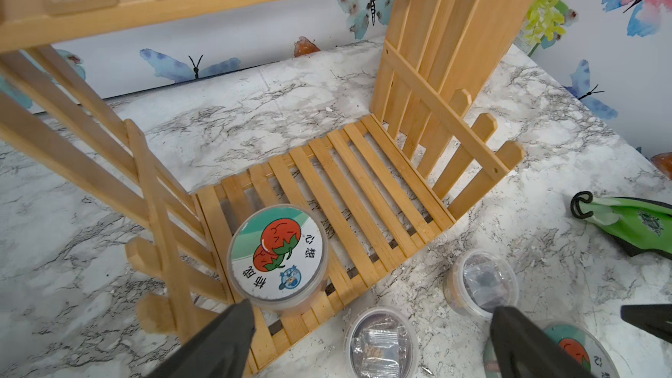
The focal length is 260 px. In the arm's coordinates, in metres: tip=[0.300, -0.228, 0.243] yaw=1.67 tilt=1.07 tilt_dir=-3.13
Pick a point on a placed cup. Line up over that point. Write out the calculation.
Placed cup: pixel (279, 247)
Spot straight below the gripper: (344, 342)
Error right in the picture ≈ -0.062 m
Error up in the picture ≈ 0.062 m
Picture right, in the arm's axes = (cos(yaw), sin(yaw)) = (cos(1.67), sin(1.67)) = (-0.099, 0.995)
Picture up, in the arm's axes = (-sin(yaw), cos(yaw)) = (-0.995, -0.099)
Move = error right × picture right + error up × picture up = -0.062 × (-0.099, 0.995) + 0.062 × (-0.995, -0.099) = (-0.056, -0.068) m
Target = tip + move = (0.300, -0.228) + (-0.056, -0.068) = (0.244, -0.296) m
Distance to move = √((-0.056)² + (-0.068)²) = 0.088 m
Already lined up (within 0.02 m)? 0.088 ≥ 0.02, so no
